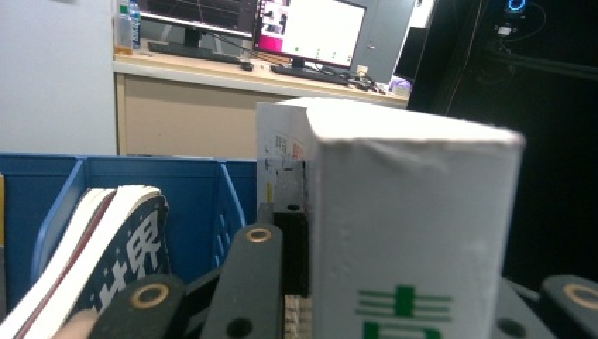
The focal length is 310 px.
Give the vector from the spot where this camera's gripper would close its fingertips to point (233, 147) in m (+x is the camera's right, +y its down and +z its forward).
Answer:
(-0.329, -0.110, 1.375)

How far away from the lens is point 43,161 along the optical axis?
174 millimetres

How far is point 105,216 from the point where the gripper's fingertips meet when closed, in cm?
12.3

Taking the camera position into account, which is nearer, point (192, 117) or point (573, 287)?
point (573, 287)

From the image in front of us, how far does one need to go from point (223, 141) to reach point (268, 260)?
1436mm

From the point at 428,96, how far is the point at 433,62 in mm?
156

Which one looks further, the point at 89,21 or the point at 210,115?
the point at 210,115

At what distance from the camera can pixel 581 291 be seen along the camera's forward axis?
64mm

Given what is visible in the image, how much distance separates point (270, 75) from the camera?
4.822 ft

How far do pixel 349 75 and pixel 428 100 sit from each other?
22.22 inches

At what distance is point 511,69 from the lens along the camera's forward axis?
53.12 inches

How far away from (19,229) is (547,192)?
1.570 meters

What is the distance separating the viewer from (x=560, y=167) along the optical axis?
1179mm

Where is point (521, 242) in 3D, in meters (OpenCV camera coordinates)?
(0.961, 0.317, 1.309)

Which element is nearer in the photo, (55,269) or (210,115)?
(55,269)

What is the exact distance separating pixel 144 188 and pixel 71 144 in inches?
51.67

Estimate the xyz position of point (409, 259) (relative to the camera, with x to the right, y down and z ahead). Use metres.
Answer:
(0.019, 0.016, 0.052)

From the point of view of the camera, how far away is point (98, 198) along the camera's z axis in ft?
0.569

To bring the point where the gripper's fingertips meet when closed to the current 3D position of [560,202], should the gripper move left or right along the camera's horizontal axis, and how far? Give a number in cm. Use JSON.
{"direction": "right", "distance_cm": 100.9}

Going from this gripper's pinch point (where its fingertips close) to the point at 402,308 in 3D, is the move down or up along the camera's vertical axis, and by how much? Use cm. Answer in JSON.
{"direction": "down", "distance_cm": 1.8}

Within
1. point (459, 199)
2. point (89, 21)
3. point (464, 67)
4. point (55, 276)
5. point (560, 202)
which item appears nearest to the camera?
point (459, 199)

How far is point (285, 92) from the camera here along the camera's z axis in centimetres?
143.3

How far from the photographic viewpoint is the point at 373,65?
4.729m

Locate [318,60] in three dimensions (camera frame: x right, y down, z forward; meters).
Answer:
(0.113, -0.642, 1.802)

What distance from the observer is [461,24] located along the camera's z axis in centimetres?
130.9

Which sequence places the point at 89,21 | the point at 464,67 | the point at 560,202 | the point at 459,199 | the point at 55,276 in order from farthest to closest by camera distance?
the point at 464,67 → the point at 560,202 → the point at 89,21 → the point at 55,276 → the point at 459,199

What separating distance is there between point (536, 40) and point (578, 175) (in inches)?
22.72
